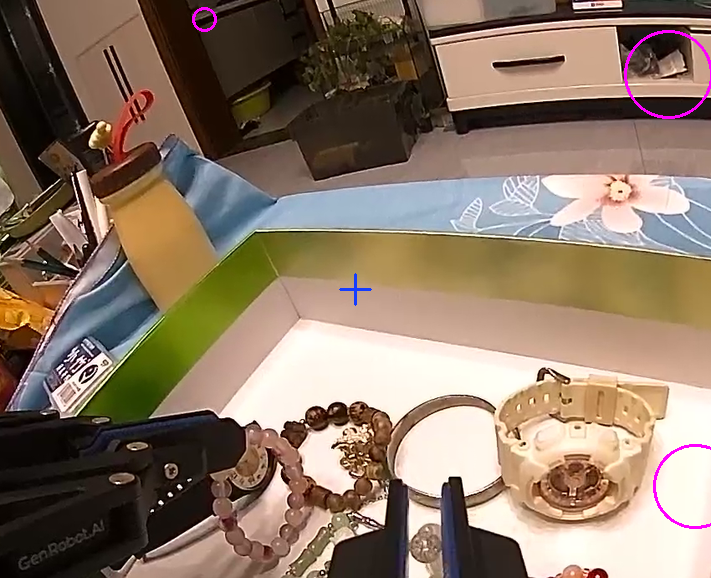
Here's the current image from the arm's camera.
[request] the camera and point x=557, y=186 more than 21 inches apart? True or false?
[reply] False.
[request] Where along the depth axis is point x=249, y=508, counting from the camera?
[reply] Approx. 9.2 inches.
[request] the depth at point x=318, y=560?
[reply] Approx. 7.7 inches.
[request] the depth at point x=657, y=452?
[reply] Approx. 7.0 inches.
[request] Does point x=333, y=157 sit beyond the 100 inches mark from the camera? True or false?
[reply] False.
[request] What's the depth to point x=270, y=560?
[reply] Approx. 8.0 inches.
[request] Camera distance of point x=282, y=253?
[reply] Approx. 12.2 inches.
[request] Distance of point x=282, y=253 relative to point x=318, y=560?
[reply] Approx. 7.0 inches.
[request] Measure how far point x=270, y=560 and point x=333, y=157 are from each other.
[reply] Approx. 67.4 inches.
